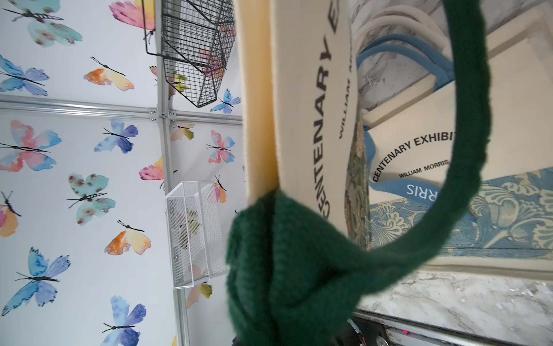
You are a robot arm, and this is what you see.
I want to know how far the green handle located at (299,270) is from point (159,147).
81 centimeters
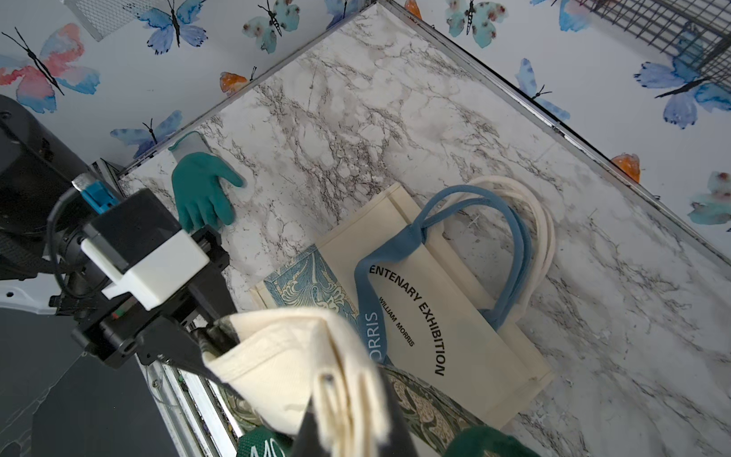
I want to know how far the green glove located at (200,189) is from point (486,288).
53 centimeters
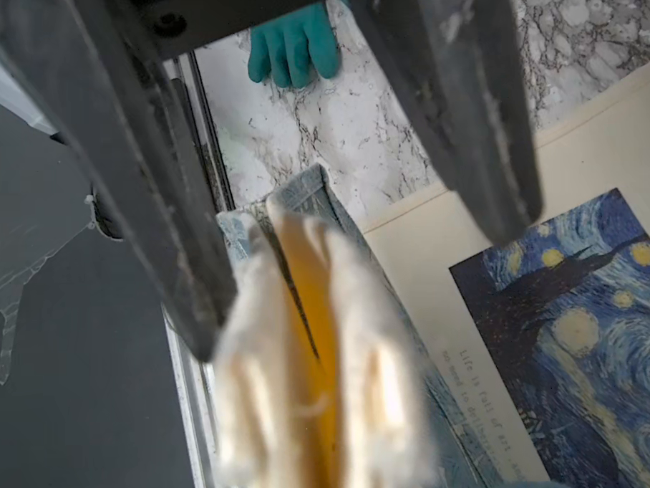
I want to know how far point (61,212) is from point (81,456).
25 centimeters
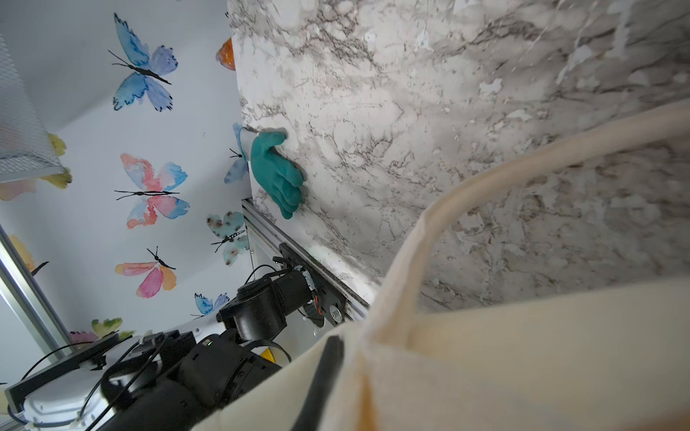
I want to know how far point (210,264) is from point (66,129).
37 centimeters
